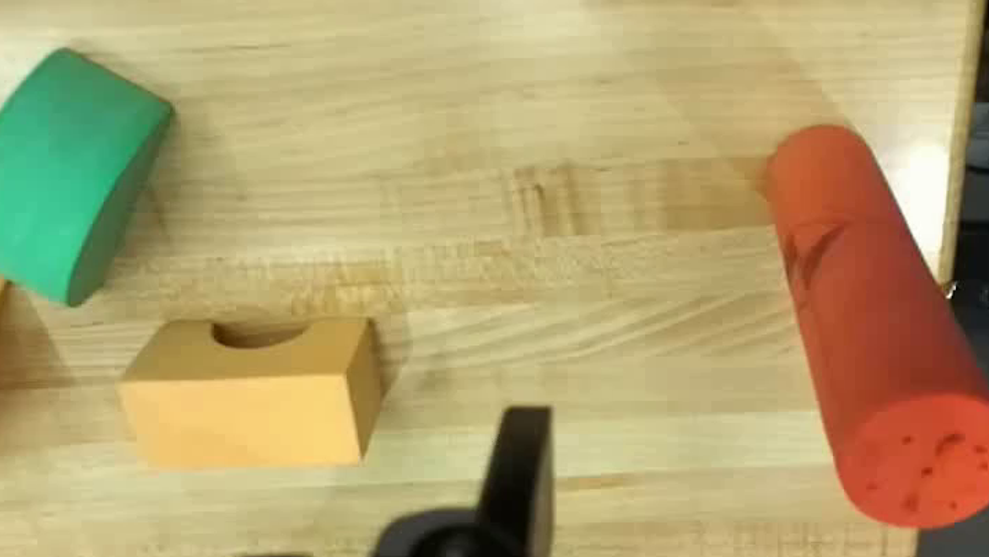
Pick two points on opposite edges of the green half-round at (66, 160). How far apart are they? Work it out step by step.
True size ≈ 7.1 cm
Edges: (7, 280), (111, 72)
Apparent size = √((111 - 7)² + (280 - 72)²) = 233 px
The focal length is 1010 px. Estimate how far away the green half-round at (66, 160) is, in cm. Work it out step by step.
Distance from the camera = focal length × true size / apparent size = 1010 × 7.1 / 233 = 30.8 cm
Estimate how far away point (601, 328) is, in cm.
36.9
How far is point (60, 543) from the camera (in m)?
0.42
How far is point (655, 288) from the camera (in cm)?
36.1
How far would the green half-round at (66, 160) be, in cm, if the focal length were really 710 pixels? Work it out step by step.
Distance from the camera = focal length × true size / apparent size = 710 × 7.1 / 233 = 21.6 cm
